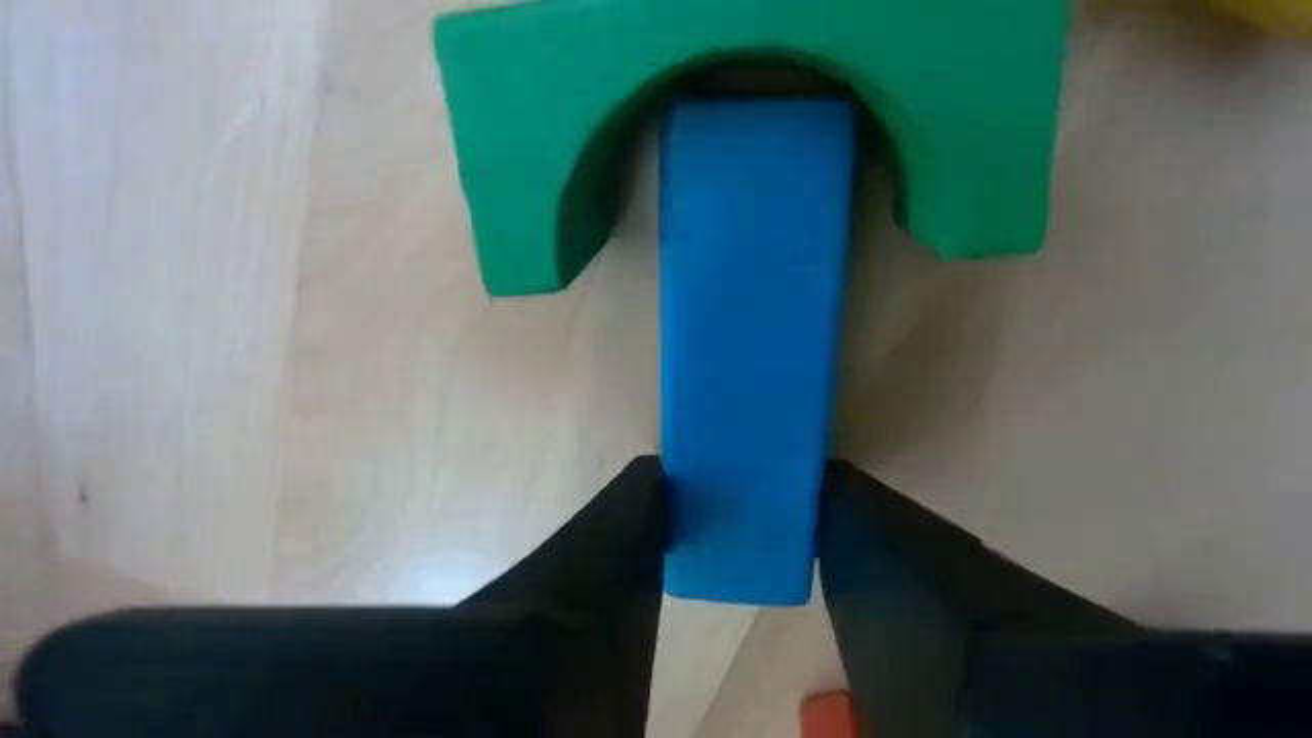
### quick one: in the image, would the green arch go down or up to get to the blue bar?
down

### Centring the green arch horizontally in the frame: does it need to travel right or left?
left

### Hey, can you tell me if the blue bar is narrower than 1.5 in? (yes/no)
yes

